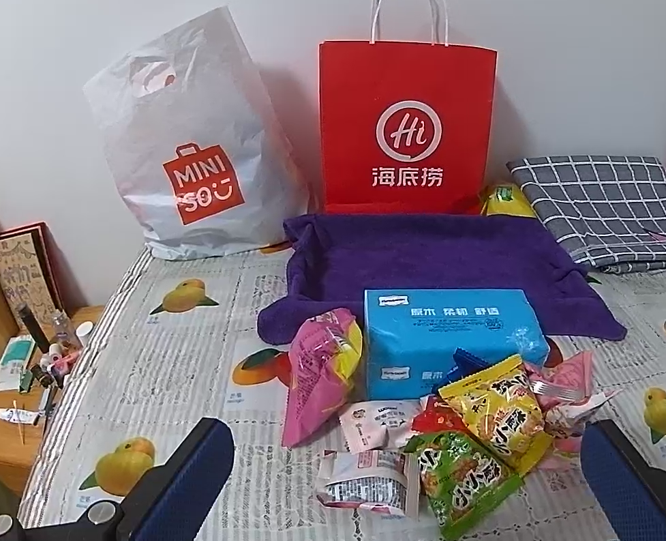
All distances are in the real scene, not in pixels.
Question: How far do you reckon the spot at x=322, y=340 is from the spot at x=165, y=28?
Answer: 536 millimeters

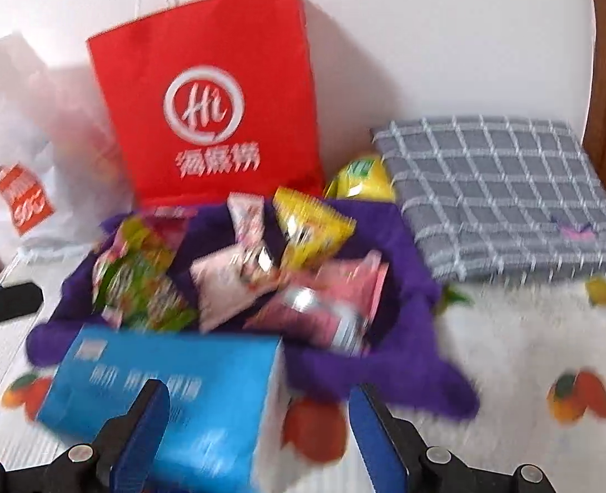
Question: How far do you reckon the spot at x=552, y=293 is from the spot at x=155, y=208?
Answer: 474 millimeters

